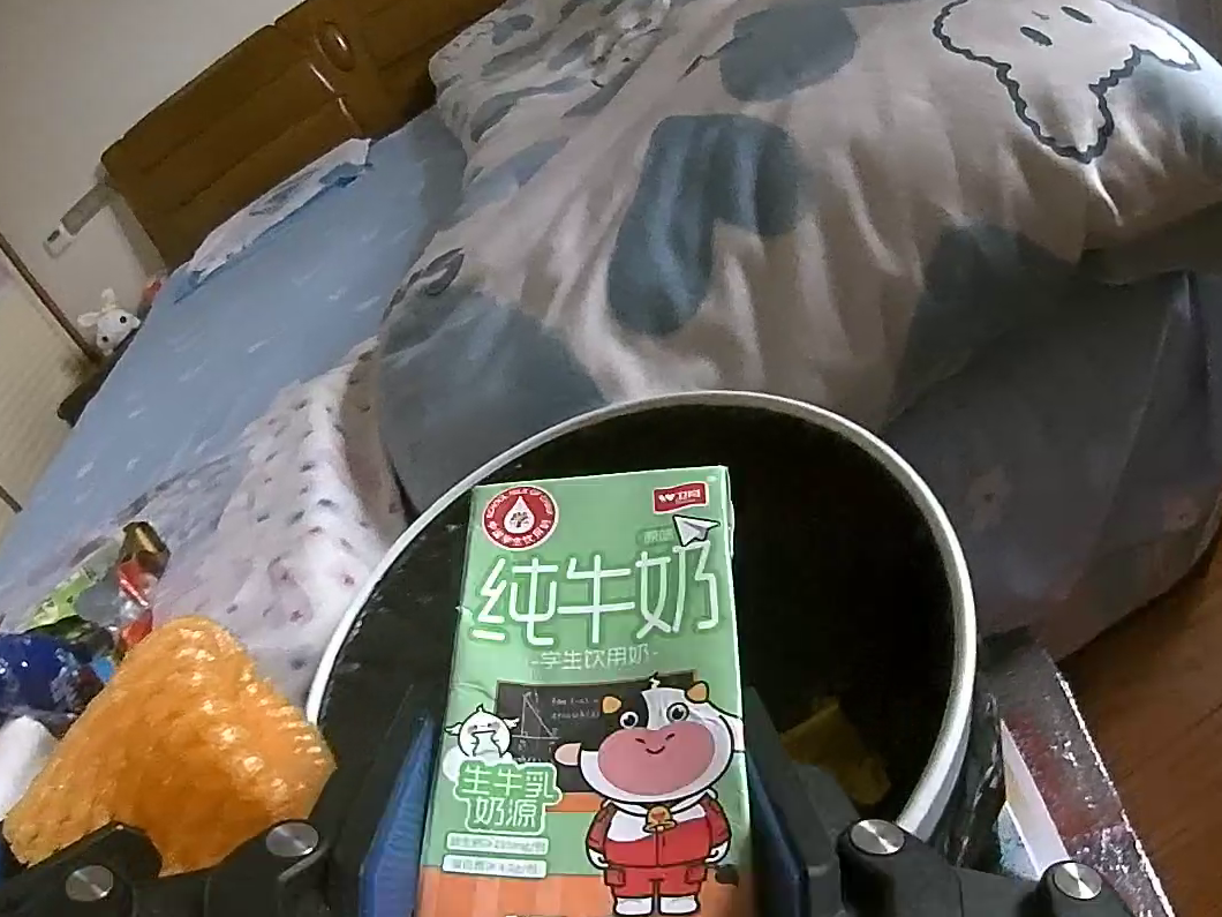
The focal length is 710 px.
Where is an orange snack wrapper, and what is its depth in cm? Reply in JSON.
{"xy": [193, 751], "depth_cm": 12.4}
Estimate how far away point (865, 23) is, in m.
0.329
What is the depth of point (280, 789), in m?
0.128
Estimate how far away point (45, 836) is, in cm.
11.7
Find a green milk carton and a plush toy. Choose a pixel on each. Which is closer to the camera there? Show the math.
Green milk carton: at (590, 778), depth: about 9.5 cm
Plush toy: at (110, 324), depth: about 194.8 cm
Depths: 9.5 < 194.8
Closer: green milk carton
